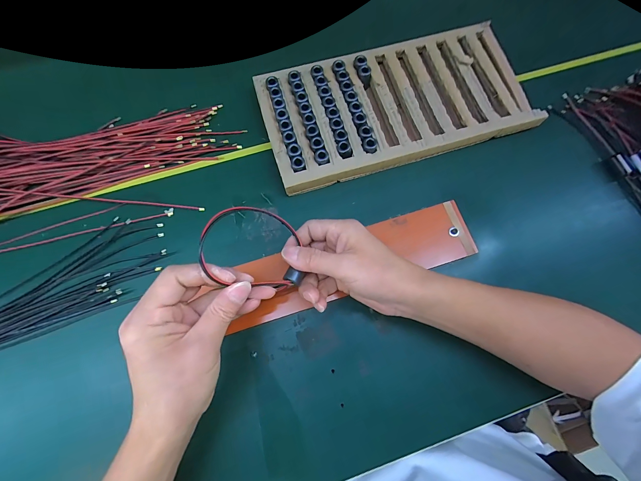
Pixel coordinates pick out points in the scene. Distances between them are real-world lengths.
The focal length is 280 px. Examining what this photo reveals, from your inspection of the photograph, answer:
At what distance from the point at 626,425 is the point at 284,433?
0.30 meters

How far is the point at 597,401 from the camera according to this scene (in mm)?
254

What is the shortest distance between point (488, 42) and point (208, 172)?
447 mm

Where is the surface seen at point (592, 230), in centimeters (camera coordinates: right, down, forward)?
(39.2, -1.4, 40.5)

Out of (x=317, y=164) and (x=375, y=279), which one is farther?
(x=317, y=164)

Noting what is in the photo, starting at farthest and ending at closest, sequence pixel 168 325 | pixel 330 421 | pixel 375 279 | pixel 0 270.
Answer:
pixel 0 270
pixel 330 421
pixel 375 279
pixel 168 325

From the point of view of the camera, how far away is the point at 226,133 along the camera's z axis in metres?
0.39

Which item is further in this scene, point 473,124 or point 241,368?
point 473,124

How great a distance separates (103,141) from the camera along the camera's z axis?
14.38 inches

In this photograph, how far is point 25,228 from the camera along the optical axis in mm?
344

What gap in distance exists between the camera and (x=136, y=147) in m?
0.37

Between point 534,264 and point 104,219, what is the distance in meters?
0.66

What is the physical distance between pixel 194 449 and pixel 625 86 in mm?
715

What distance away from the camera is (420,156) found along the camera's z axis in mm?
374

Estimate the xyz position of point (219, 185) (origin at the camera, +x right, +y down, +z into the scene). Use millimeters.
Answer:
(-133, -72, 369)

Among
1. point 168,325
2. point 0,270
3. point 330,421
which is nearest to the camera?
point 168,325

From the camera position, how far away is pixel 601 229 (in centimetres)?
39.4

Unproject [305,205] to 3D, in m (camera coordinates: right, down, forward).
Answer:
(-0.019, -0.046, 0.364)

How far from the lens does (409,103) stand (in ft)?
1.25

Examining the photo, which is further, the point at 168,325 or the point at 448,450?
the point at 448,450

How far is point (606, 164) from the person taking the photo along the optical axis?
0.39 m

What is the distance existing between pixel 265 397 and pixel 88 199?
0.33 metres

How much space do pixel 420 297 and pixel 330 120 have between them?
24.4cm
